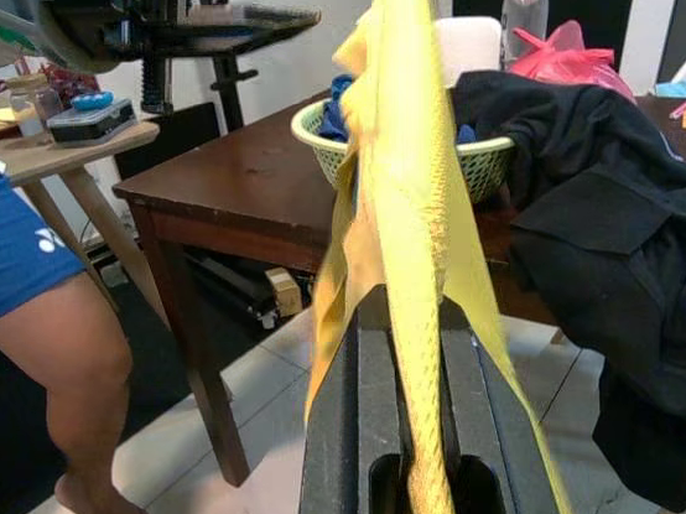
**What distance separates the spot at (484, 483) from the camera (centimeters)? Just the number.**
6.4

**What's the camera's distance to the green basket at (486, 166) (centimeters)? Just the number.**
50.9

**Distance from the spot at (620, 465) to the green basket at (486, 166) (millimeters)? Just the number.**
500

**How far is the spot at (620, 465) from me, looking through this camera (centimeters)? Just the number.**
70.4

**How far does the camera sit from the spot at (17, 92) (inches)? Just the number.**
34.5

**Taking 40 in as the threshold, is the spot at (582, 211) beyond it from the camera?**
No

